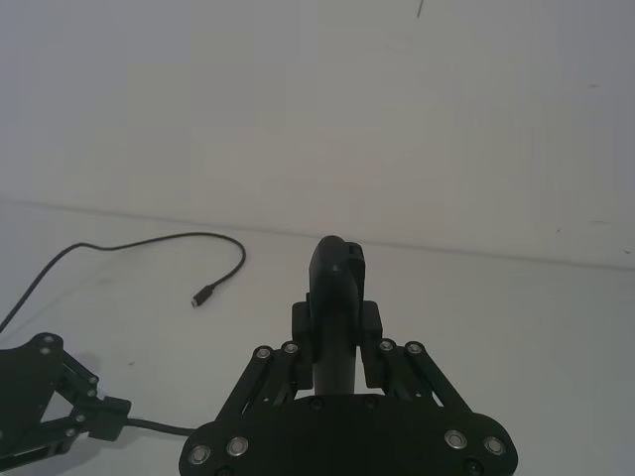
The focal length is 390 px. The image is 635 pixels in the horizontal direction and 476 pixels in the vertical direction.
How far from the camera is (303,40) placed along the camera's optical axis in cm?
51.6

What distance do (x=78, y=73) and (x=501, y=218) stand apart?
26.80 inches

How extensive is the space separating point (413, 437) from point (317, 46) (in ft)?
1.705

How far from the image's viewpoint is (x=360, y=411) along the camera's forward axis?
0.111m

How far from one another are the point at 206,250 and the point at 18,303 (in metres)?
0.223

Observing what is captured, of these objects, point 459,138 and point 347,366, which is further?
point 459,138

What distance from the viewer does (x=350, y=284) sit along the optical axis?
14.8cm

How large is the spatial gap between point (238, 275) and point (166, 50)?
334 millimetres

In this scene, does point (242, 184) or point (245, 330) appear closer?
point (245, 330)

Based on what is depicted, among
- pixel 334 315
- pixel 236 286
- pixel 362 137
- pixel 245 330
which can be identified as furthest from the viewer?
pixel 362 137

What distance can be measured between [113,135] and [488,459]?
26.58 inches

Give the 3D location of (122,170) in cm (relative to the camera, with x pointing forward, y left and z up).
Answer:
(64.5, 32.8, 11.3)

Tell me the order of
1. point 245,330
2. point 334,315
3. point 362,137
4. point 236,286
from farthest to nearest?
point 362,137 → point 236,286 → point 245,330 → point 334,315

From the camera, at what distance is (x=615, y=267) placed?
0.631m

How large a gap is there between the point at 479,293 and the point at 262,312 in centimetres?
28.4

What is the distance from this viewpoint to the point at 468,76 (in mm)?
519

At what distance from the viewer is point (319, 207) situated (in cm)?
63.7

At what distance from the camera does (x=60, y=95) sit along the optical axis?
591 millimetres

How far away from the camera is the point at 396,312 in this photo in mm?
461

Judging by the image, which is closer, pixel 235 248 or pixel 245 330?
pixel 245 330

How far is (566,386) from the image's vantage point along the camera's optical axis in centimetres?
37.5

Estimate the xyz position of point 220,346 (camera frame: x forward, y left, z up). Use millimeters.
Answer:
(386, 98, -108)

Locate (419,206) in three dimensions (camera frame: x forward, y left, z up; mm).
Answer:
(618, -158, 50)
